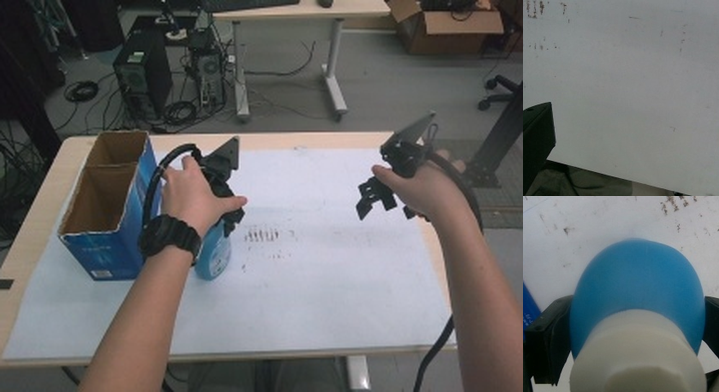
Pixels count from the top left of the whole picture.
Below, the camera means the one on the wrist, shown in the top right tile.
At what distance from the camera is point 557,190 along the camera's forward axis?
0.45 m

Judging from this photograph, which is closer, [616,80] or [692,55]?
[692,55]

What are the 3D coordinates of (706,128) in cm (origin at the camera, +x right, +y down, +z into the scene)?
(11.5, 4.0, 24.8)

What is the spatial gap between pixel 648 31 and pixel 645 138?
145 mm

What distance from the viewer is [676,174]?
27.1 cm

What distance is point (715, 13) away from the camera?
21.7 centimetres

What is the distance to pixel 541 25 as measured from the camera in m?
0.26

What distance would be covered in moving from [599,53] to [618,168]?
0.18 m

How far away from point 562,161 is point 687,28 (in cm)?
27.2

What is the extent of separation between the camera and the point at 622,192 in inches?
17.63

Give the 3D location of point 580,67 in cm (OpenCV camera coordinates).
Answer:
(-5.7, -4.4, 26.4)

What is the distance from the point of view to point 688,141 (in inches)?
10.11

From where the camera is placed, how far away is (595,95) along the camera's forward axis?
26.9cm

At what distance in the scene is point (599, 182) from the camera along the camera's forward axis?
42.4 cm

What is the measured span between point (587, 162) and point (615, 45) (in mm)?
187

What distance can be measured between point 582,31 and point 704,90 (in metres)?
0.18

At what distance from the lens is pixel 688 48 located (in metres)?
0.23

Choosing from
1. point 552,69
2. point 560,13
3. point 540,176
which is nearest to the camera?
point 560,13

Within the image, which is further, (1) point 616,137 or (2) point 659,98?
(1) point 616,137

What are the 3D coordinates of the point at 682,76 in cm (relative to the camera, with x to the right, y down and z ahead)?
(7.9, -2.8, 24.0)

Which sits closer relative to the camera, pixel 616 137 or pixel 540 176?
pixel 616 137

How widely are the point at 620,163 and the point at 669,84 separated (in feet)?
0.46

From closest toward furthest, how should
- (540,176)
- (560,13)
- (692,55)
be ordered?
(692,55) < (560,13) < (540,176)
